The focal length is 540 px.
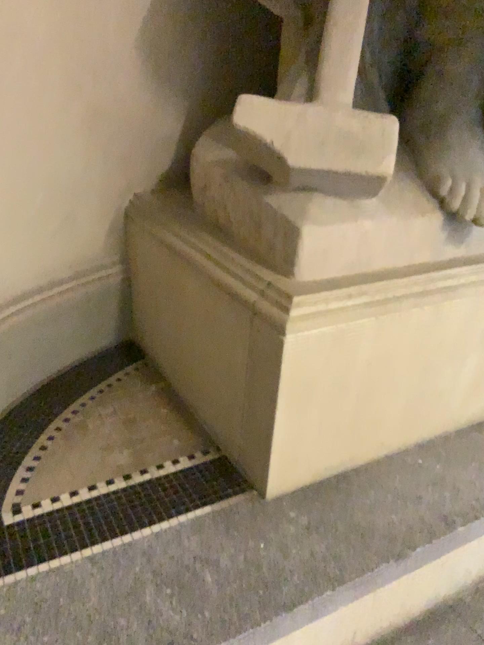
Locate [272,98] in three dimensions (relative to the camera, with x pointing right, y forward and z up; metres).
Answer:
(0.09, 1.75, 0.72)

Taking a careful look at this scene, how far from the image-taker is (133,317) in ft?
6.27

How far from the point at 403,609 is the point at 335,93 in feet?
4.43

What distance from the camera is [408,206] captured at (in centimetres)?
129

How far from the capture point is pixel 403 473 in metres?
1.40

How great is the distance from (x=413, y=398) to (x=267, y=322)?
21.1 inches

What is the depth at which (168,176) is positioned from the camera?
1908 mm

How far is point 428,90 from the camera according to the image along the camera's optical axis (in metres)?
1.36

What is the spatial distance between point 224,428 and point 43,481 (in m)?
0.46

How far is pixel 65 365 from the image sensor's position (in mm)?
1758

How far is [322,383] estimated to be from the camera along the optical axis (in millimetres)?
1221

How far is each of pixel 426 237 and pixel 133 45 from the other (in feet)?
3.45

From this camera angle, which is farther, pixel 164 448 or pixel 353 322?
pixel 164 448

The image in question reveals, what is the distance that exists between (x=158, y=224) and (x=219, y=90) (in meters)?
0.64

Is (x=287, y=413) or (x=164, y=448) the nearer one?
(x=287, y=413)

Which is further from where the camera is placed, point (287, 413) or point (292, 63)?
point (292, 63)

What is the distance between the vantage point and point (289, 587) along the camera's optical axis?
1071 millimetres

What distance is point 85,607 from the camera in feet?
3.30

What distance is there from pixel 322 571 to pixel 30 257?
1144mm

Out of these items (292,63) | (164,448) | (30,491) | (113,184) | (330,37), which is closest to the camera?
(330,37)

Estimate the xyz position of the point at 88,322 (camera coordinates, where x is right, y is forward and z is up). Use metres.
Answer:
(-0.52, 1.81, -0.01)

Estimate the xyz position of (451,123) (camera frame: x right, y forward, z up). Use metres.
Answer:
(0.51, 1.32, 0.48)

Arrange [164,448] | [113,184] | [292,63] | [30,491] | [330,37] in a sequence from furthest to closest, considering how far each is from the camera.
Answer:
[113,184] → [292,63] → [164,448] → [30,491] → [330,37]
